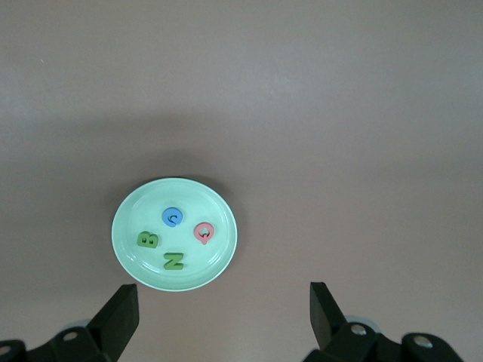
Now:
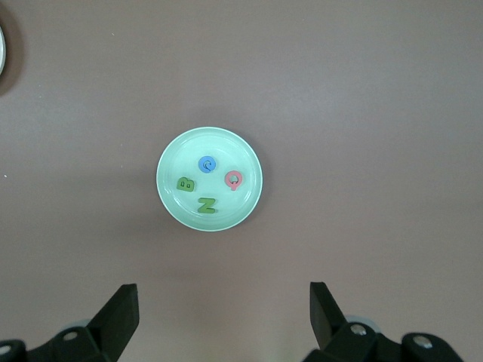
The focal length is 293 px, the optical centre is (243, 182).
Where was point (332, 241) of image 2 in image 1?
hidden
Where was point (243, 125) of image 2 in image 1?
[212, 170]
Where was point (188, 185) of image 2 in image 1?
[151, 241]
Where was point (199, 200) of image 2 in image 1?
[165, 256]
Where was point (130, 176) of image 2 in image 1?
[78, 234]
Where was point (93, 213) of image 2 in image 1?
[36, 279]
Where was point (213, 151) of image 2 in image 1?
[179, 202]
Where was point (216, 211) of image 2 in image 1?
[185, 266]
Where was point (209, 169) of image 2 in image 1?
[175, 222]
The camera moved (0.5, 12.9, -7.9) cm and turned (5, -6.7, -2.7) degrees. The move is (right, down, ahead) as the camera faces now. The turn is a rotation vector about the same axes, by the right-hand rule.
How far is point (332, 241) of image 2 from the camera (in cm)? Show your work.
In image 1: hidden, so can't triangulate
Depth ≈ 58.6 cm
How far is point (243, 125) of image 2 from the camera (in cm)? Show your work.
In image 1: (212, 170)
Lens distortion: small
Without the rotation = (212, 170) rotated by (-5, 6.7, 2.7) degrees = (246, 195)
Disparity in y = 195 − 125 = 70 px
Pixels from centre = 195 − 182 = 13 px
Depth = (focal length × move down − pixels from centre × move ahead) ÷ disparity = (293 × 12.9 − 13 × (-7.9)) ÷ 70 = (3779.7 − (-102.7)) ÷ 70 = 3882.4 ÷ 70 = 55.5 cm
